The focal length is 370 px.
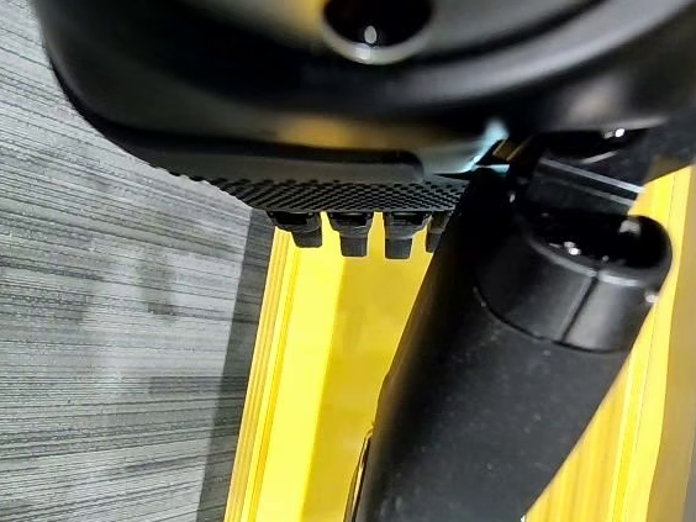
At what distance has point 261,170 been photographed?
66mm

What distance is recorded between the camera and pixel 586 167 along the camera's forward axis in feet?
0.199

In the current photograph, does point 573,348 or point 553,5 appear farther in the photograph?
point 573,348

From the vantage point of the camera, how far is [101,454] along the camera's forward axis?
54.8 centimetres

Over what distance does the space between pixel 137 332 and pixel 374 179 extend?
0.601 meters

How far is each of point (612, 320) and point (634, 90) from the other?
3.6cm

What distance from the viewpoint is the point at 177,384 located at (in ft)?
1.993

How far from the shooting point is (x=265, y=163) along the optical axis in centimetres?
6.3

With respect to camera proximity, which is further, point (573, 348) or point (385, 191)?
point (385, 191)

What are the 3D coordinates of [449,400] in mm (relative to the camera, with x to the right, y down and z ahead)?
(22, 30, 76)

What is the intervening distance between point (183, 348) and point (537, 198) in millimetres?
639

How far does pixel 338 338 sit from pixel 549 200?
515 mm

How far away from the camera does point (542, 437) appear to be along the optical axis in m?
0.073

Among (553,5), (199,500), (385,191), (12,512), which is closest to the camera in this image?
(553,5)

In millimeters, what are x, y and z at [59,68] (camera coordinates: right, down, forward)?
(-37, -25, 53)

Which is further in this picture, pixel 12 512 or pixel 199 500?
pixel 199 500

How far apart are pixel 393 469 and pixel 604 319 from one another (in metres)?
0.061

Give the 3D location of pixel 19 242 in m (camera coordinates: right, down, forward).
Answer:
(-0.401, -0.021, 0.497)

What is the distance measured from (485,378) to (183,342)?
62.1cm

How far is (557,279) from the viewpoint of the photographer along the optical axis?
2.33 inches

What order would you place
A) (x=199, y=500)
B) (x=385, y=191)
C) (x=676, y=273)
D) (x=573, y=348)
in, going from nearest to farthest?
1. (x=573, y=348)
2. (x=385, y=191)
3. (x=676, y=273)
4. (x=199, y=500)

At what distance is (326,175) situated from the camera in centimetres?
7.0

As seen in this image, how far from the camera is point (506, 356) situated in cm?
6.8
